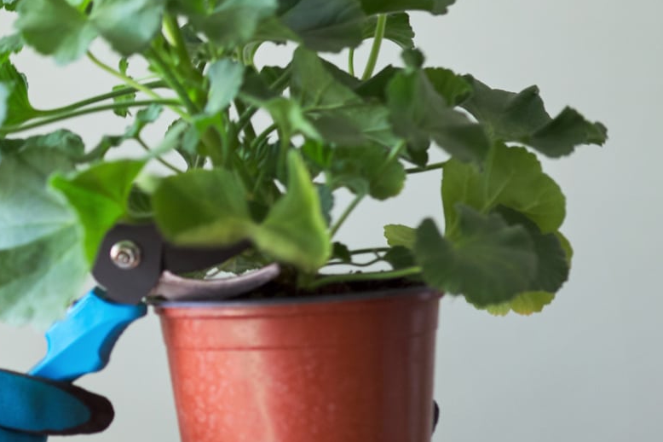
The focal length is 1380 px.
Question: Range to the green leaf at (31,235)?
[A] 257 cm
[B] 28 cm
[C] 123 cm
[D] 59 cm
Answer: D

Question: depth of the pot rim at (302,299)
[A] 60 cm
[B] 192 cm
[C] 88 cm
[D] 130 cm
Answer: A

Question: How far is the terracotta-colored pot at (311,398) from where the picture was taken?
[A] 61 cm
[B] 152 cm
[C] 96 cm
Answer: A

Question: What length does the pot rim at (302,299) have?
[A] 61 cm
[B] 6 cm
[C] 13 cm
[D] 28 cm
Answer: C

